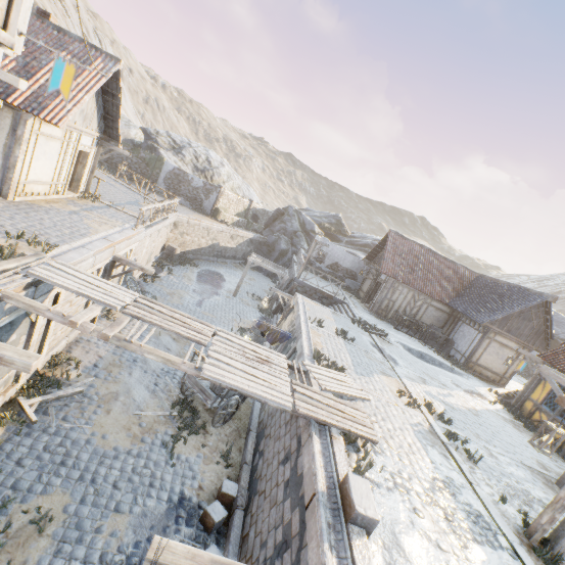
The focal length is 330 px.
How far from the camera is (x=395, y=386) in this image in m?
11.6

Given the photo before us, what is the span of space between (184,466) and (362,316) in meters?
15.2

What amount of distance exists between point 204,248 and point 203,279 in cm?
568

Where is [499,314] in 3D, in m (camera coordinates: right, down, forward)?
(12.68, 1.90, 19.36)

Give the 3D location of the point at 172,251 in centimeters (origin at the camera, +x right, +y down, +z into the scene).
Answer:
(-823, -223, 2431)

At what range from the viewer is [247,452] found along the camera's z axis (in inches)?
369

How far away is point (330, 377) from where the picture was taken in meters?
9.20

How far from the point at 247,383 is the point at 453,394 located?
11181 millimetres

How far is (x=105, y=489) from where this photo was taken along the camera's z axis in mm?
6895

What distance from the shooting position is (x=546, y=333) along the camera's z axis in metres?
19.7

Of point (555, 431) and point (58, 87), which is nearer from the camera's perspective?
point (58, 87)

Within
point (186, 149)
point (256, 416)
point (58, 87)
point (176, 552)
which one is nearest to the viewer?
point (176, 552)

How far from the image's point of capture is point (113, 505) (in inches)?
263

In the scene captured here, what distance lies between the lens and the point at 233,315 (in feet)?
66.5

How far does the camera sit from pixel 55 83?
172 inches

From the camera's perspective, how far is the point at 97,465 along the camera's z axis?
7.33m

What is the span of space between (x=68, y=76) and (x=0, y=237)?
20.1 feet

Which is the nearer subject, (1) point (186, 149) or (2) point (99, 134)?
(2) point (99, 134)

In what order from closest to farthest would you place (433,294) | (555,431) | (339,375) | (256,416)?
(555,431) → (339,375) → (256,416) → (433,294)

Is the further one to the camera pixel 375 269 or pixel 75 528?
pixel 375 269

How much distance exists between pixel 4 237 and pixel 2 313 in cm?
354

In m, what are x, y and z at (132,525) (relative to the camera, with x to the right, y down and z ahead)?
(-3.11, 5.04, 6.47)

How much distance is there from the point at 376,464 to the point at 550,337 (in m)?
18.9
